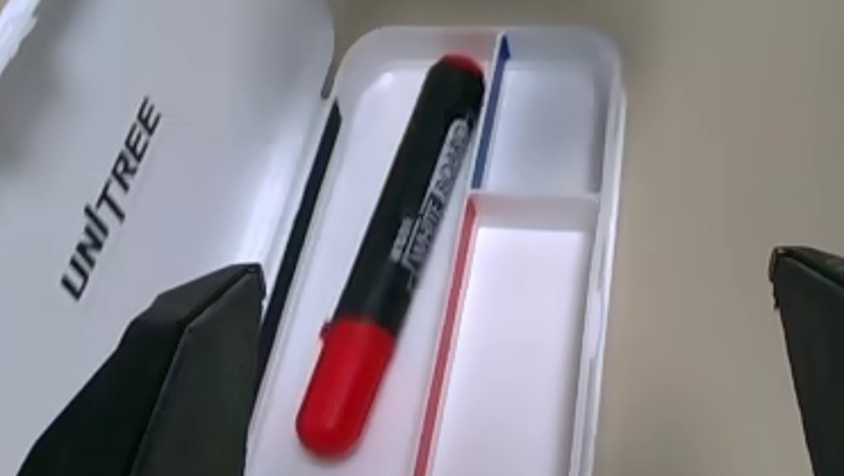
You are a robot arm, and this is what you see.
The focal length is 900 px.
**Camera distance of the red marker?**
22.2 centimetres

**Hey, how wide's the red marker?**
1.7 centimetres

